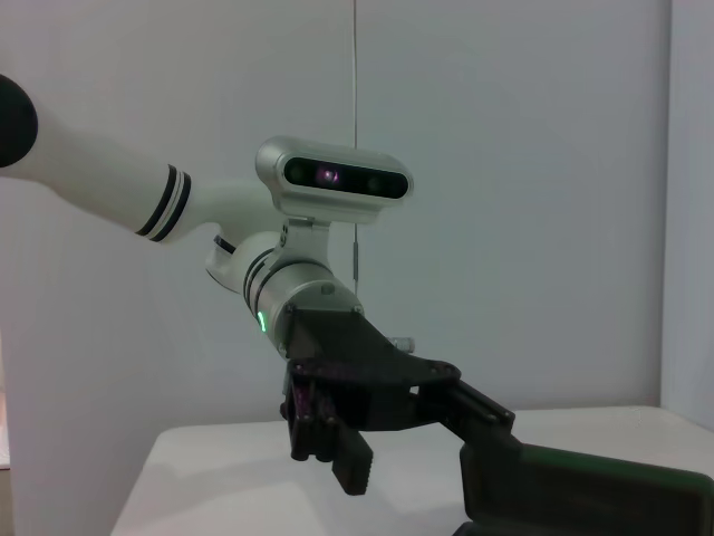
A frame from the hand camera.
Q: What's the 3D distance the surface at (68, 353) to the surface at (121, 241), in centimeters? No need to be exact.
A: 13 cm
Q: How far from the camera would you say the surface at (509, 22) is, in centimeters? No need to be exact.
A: 73 cm
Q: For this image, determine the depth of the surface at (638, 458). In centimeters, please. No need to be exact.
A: 67 cm
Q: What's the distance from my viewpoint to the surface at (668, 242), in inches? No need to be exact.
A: 31 in
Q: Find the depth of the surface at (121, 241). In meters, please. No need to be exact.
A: 0.71 m
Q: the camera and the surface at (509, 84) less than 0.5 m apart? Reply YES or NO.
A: NO
